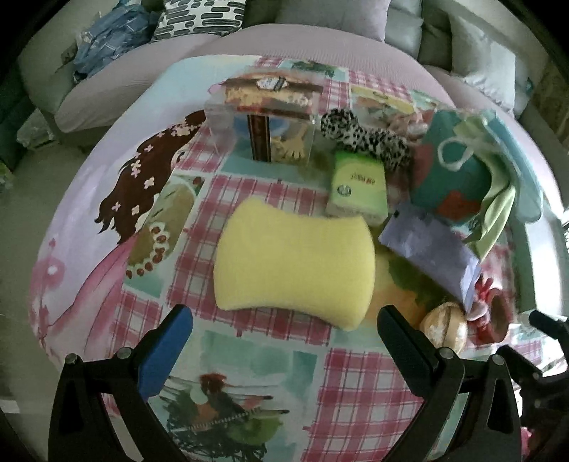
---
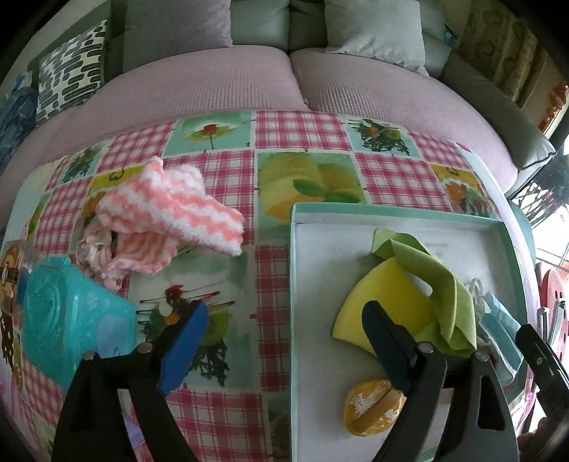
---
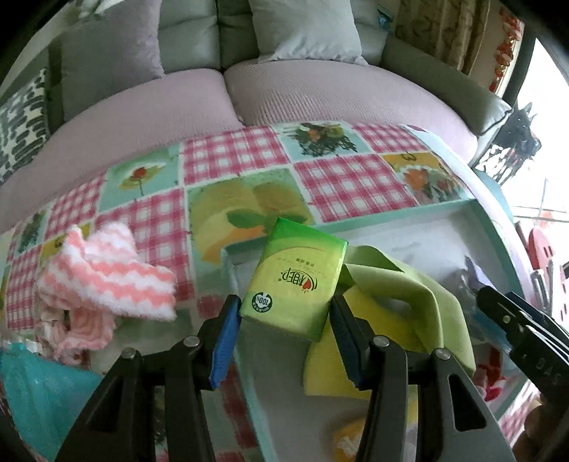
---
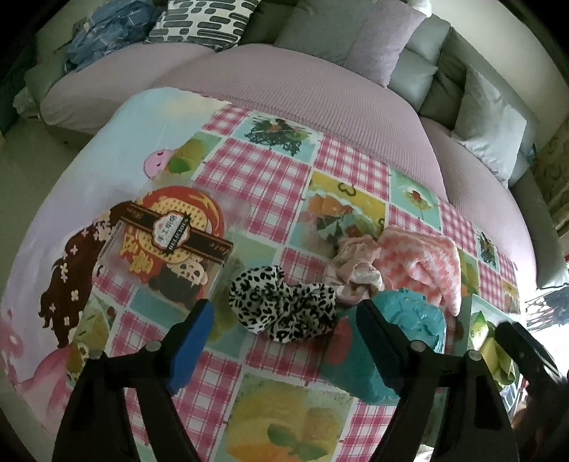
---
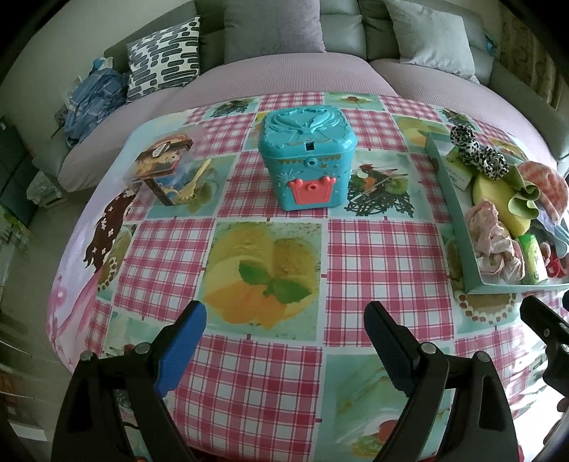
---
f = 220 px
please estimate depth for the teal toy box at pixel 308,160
Roughly 15.9 cm

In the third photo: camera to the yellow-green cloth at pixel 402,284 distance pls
Roughly 11.3 cm

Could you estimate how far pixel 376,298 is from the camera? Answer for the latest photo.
Roughly 17.0 cm

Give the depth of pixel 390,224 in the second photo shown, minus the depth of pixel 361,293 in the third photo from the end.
5.8 cm

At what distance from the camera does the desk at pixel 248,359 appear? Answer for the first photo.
Roughly 13.0 cm

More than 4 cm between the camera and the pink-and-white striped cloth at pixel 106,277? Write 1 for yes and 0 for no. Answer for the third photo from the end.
1

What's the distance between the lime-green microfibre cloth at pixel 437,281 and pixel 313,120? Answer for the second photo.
Roughly 25.6 cm

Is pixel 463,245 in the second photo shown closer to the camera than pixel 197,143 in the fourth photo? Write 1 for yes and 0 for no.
1

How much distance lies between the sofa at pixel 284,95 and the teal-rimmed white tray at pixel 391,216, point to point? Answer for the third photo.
Roughly 33.8 cm

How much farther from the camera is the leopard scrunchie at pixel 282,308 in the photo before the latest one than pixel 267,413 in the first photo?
5.4 cm

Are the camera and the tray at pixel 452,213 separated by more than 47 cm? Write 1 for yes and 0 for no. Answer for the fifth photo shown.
0

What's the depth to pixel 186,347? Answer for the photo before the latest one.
Roughly 7.7 cm

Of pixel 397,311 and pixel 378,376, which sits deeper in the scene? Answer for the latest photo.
Pixel 397,311

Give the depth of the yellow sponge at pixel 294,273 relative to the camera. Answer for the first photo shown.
Roughly 12.4 cm

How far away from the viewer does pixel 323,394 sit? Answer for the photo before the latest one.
Roughly 16.8 cm

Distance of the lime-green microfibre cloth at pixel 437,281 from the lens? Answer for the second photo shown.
Roughly 12.8 cm

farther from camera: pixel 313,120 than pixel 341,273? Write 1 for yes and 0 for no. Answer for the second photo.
1

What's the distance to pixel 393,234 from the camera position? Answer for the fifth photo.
Roughly 19.7 cm

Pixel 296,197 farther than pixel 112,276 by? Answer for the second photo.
Roughly 8.0 cm

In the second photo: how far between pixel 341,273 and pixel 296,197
Roughly 8.6 cm

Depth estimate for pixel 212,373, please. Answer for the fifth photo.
Roughly 15.4 cm

